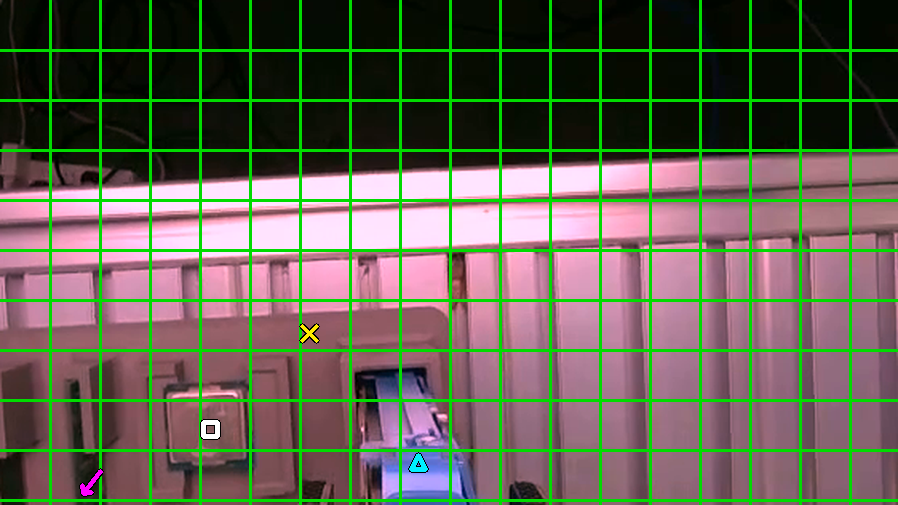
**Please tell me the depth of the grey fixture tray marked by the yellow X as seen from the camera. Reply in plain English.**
It's roughly 27.8 cm from the lens.

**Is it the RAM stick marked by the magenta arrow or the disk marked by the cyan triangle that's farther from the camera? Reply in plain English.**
The RAM stick is deeper.

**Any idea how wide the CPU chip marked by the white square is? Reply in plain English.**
3.6 cm wide.

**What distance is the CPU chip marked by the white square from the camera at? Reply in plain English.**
About 26.5 cm.

